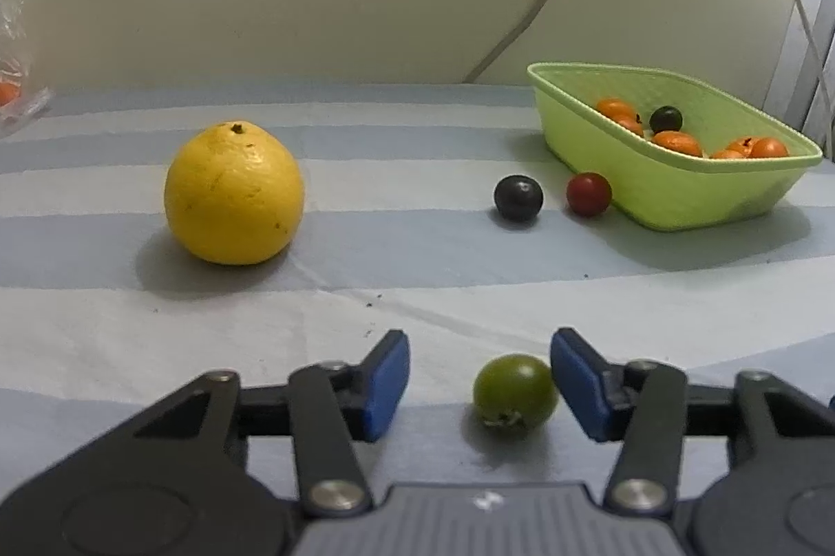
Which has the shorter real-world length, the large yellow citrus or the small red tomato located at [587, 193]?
The small red tomato.

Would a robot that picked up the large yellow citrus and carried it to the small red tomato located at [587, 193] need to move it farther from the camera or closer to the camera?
Farther.

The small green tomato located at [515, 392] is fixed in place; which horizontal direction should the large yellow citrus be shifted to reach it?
Right.

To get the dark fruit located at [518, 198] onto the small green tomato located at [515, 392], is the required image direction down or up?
Down.

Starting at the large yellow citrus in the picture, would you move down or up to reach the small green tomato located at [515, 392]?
Down.

